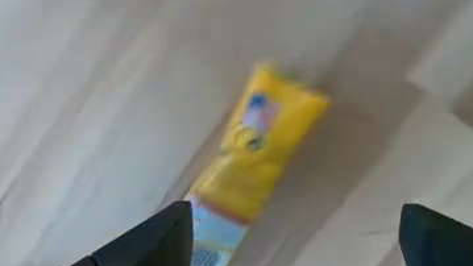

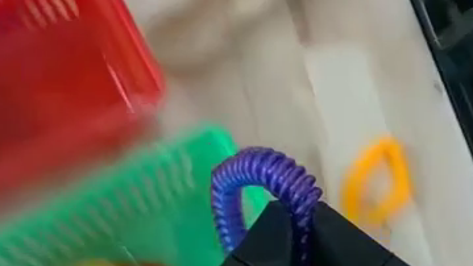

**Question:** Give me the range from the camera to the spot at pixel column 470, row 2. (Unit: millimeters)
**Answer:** 258

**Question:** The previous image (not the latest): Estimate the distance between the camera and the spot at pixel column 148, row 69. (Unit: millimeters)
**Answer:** 197

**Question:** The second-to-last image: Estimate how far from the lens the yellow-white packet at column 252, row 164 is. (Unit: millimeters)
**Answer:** 172

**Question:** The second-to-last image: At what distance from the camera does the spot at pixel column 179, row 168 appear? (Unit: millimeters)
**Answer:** 199

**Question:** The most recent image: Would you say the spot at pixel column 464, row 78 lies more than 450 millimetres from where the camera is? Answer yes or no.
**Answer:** No.

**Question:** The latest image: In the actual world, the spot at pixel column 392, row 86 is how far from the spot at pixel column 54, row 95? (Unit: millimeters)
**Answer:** 213

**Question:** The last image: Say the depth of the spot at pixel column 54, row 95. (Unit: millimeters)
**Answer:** 254

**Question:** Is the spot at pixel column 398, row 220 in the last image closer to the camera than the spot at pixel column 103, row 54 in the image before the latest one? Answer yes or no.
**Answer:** No.

